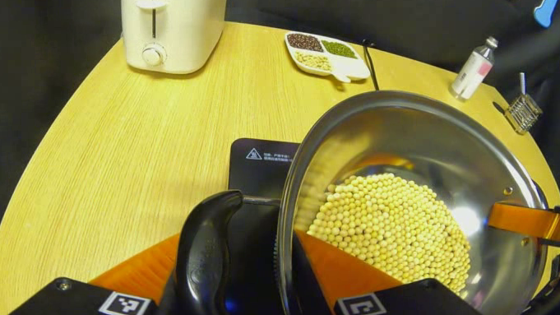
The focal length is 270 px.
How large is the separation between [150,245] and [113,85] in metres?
0.251

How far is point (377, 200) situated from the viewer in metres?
0.215

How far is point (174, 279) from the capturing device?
0.311 feet

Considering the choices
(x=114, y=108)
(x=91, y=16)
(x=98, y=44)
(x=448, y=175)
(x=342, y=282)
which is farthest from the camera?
(x=98, y=44)

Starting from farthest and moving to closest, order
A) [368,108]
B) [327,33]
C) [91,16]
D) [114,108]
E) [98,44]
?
[327,33], [98,44], [91,16], [114,108], [368,108]

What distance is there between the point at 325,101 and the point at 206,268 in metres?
0.340

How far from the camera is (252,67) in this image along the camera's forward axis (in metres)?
0.400

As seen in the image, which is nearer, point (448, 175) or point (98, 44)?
point (448, 175)

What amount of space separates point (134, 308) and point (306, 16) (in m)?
0.652

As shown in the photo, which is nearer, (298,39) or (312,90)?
(312,90)

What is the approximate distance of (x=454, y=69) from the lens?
0.622m

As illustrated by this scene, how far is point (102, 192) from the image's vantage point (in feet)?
0.677

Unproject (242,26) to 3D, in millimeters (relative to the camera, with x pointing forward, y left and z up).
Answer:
(491, 74, 314)

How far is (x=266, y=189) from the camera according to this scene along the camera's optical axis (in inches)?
8.31

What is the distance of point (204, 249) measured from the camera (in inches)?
3.99

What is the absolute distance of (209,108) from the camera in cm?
31.7

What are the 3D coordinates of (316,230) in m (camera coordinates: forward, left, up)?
(0.185, -0.027, -0.061)

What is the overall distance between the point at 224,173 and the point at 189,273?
0.176 metres

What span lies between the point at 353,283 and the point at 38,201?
0.893 ft

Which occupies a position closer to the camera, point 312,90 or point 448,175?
point 448,175

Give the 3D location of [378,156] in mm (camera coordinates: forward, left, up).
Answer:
(226, -89, -1)

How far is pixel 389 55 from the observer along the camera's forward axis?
0.573m

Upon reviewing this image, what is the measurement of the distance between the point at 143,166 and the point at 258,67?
0.860 feet
